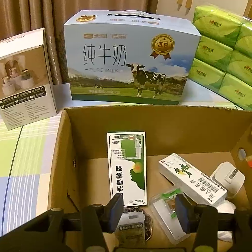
which is nearer, the checked tablecloth seen at (6, 156) or the open cardboard box seen at (63, 153)
Tell me briefly. -> The open cardboard box is in front.
The blue milk carton case seen at (130, 60) and the white tube box seen at (192, 180): which one is nearer to the camera? Tell me briefly. -> That would be the white tube box.
How wide must the gripper open to fit around the green-and-white carton seen at (128, 168) (cm)? Tell me briefly. -> 5.4 cm
How long is the green-and-white carton seen at (128, 168) please (cm)? Tell me briefly. -> My estimate is 11.2 cm.
Camera-wise, the white plug adapter seen at (228, 176) or the green-and-white carton seen at (128, 168), which is closer? Tell me briefly. -> The green-and-white carton is nearer the lens.
